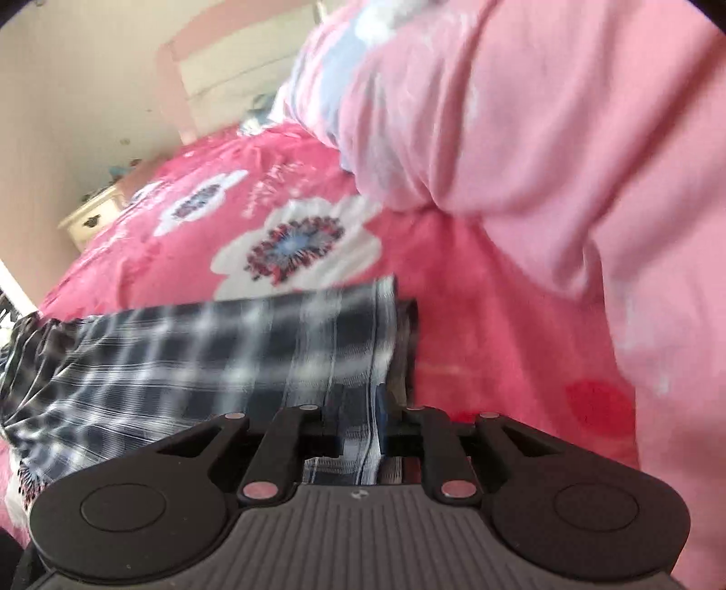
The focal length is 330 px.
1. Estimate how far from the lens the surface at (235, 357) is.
It's 25.8 centimeters away.
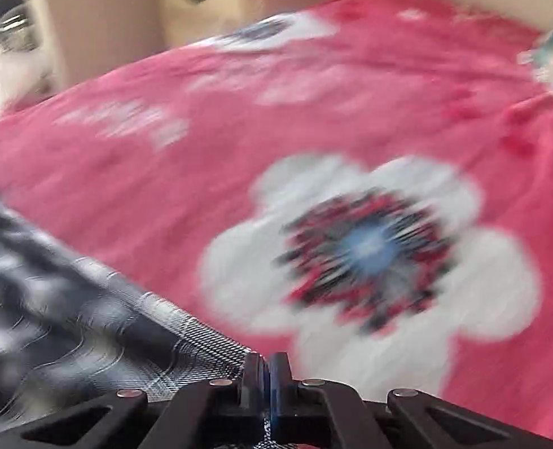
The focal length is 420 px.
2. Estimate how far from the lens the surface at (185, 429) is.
It's 7.0 centimeters away.
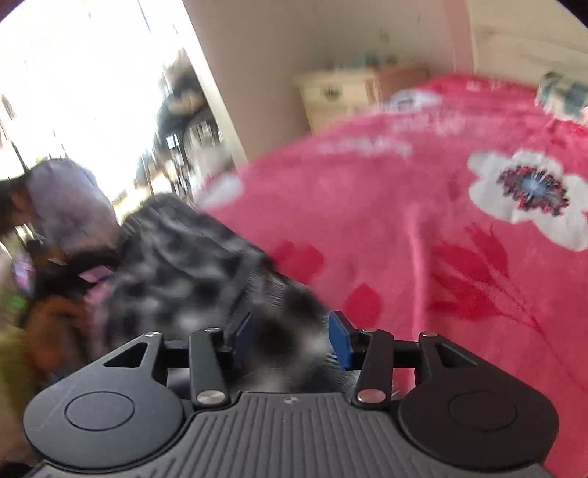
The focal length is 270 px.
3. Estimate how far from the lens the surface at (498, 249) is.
It's 21.7 centimeters away.
